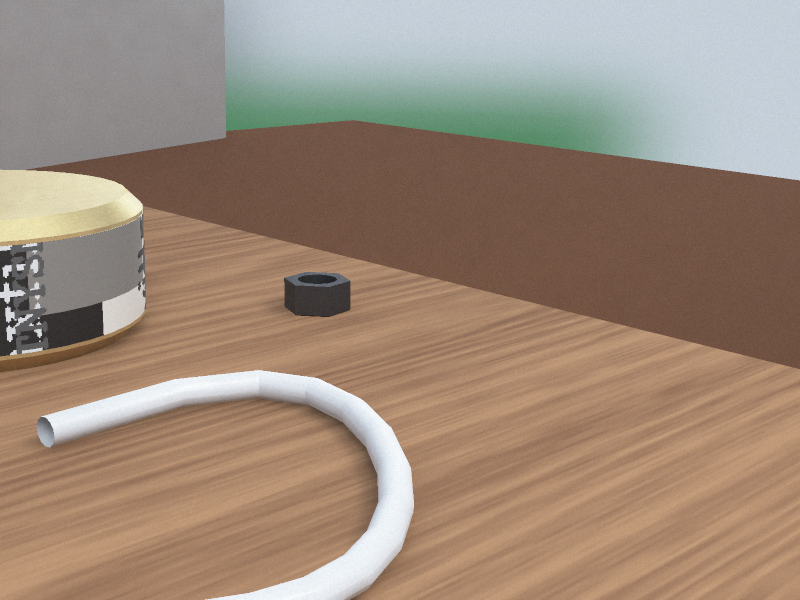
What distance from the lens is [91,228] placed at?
27.7cm

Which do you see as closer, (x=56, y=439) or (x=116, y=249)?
(x=56, y=439)

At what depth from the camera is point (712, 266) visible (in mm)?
3220

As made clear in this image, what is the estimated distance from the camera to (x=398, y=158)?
5092mm

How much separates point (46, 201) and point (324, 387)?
90 millimetres

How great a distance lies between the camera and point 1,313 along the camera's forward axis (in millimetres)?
266

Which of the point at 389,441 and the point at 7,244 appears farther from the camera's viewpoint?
the point at 7,244

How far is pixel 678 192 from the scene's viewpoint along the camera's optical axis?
4.39 metres

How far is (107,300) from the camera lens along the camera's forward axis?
28.5 cm

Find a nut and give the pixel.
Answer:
(317,294)

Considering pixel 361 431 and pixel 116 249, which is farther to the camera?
pixel 116 249

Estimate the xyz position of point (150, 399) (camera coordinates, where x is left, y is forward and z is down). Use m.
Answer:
(0.051, 0.244, 0.020)

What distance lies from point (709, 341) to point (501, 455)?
2.38 m

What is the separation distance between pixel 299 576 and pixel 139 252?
13.9 centimetres

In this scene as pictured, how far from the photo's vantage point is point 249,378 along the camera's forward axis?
0.26 metres

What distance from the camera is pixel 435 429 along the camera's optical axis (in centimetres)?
24.4

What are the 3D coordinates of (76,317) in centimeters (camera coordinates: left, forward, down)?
(7.5, 27.8, 0.4)

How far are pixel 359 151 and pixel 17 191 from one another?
16.459 feet
